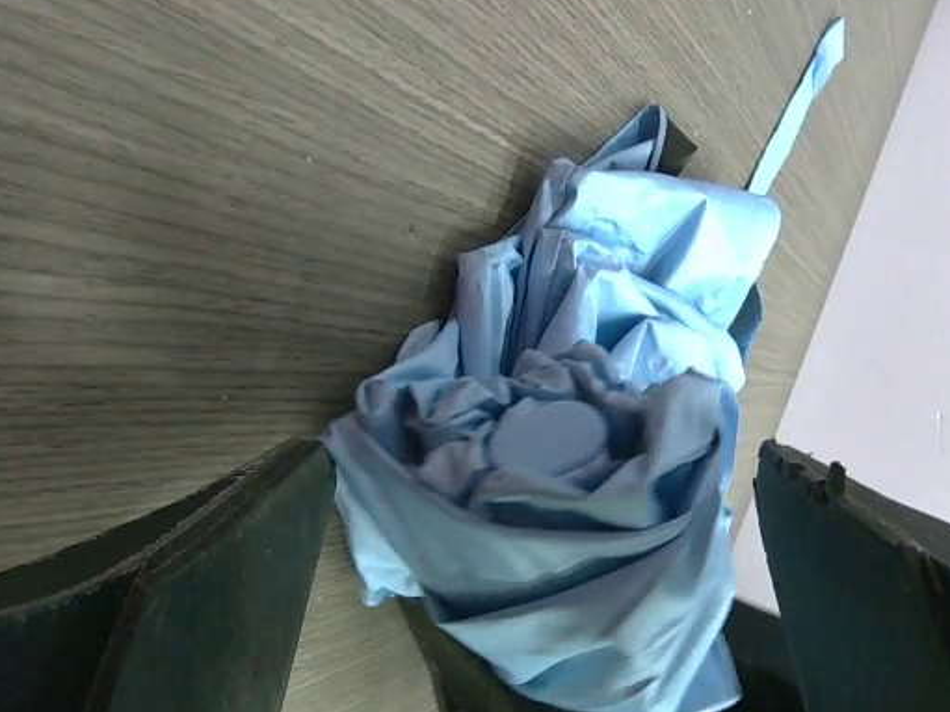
Need depth of the cloth at (540, 456) from the camera. Answer in mm. Number only.
146
